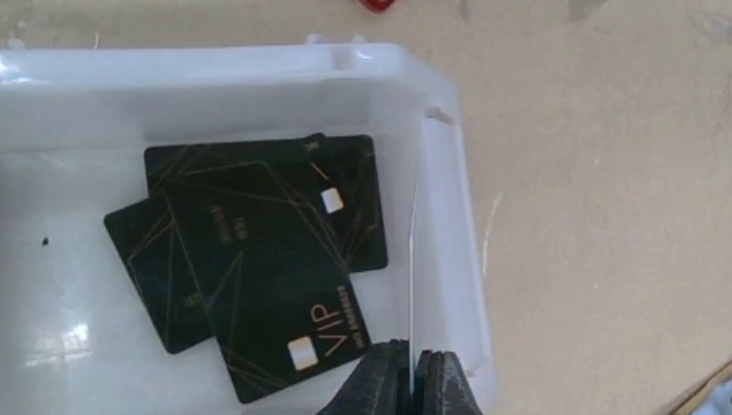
Out of the surface at (52,312) and the surface at (546,124), closest to the camera is the surface at (52,312).
The surface at (570,360) is at a depth of 0.302m.
In camera coordinates, the surface at (5,135) has a depth of 0.227m.
The camera sees the surface at (578,26) at a depth of 0.318m.
